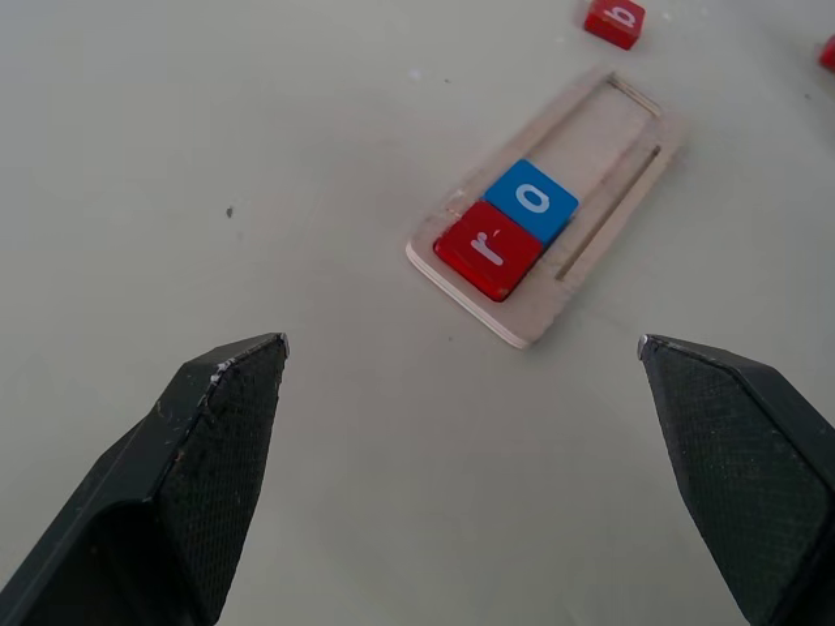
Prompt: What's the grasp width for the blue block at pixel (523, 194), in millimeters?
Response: 31 millimeters

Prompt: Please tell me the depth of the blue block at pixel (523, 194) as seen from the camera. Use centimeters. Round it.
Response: 20 centimeters

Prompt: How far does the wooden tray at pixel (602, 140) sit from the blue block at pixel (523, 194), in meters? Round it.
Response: 0.06 meters

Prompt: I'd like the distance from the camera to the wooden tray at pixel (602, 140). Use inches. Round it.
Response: 9 inches

